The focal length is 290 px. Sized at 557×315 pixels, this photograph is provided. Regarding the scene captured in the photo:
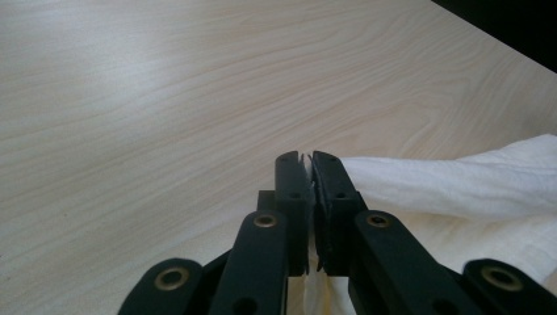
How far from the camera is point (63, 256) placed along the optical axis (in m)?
0.123

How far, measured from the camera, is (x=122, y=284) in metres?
0.122

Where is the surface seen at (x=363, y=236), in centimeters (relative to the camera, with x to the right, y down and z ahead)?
(2.0, 1.9, 6.6)

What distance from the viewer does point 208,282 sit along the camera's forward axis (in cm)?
6.1

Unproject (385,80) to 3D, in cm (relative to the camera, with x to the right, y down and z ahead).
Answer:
(10.7, -7.6, 28.1)

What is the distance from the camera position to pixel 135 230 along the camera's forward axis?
13.7cm

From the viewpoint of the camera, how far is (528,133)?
28.6 centimetres

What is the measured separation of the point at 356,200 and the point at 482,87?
1.128 feet

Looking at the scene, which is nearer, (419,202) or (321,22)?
(419,202)

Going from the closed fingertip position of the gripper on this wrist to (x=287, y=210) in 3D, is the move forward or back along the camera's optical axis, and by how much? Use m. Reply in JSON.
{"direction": "back", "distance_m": 0.034}

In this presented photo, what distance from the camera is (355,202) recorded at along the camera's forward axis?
7.7cm

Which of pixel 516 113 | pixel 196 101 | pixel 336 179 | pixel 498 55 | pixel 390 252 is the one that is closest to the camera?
pixel 390 252

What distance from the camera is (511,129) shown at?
0.927 ft

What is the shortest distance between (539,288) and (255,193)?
12.8cm

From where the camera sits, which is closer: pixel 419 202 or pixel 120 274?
pixel 120 274

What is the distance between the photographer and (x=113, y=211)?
0.139 metres

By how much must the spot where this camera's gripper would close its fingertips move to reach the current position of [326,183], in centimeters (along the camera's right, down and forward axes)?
(0.4, 0.1, -2.8)

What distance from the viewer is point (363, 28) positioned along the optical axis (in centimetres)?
34.5

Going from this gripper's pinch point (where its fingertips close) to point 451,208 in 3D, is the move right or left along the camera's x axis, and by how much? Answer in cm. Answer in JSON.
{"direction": "right", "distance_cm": 10.0}

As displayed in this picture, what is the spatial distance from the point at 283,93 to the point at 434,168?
12.1cm

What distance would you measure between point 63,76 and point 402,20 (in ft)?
1.320

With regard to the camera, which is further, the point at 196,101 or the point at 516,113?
the point at 516,113

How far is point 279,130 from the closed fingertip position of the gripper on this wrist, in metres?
0.093

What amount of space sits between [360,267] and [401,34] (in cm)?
37.0

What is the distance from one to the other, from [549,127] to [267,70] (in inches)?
12.29

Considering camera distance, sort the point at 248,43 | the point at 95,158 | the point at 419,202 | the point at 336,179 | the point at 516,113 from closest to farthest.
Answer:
the point at 336,179 → the point at 95,158 → the point at 419,202 → the point at 248,43 → the point at 516,113

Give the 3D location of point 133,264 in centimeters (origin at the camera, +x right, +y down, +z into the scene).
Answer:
(-6.5, 4.9, 12.7)
